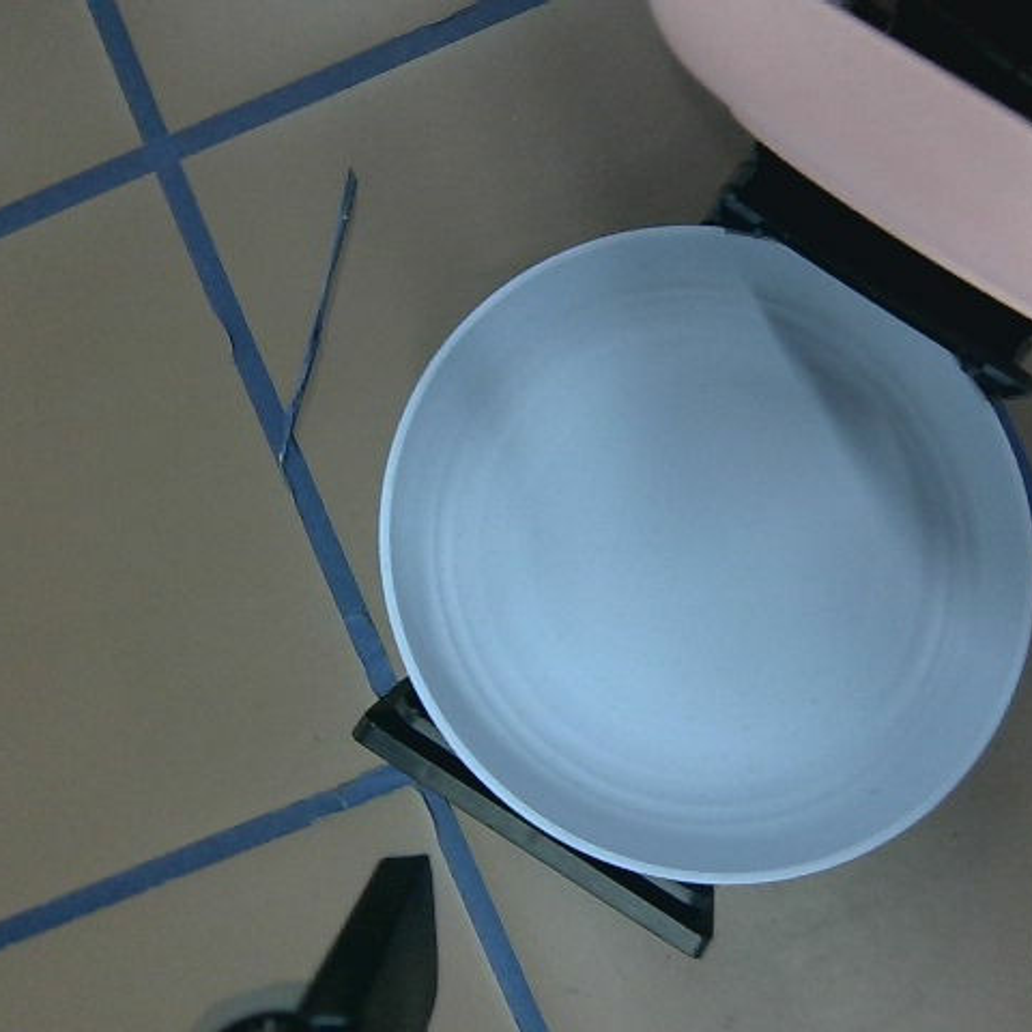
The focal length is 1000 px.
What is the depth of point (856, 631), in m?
0.339
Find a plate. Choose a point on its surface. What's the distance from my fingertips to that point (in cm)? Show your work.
Where the fingertips would meet: at (730, 877), depth ~ 16.0 cm
Plate: at (706, 542), depth ~ 34.0 cm
Forward = object depth - fingertip depth = 34.0 - 16.0 = 18.0 cm
Right of the fingertips ~ 0.6 cm
Down from the fingertips ~ -5.0 cm
Total distance = sqrt(forward**2 + right**2 + down**2) = sqrt(18.0**2 + 0.6**2 + (-5.0)**2) = 18.7 cm
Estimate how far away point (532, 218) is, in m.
0.355
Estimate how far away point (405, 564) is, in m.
0.303
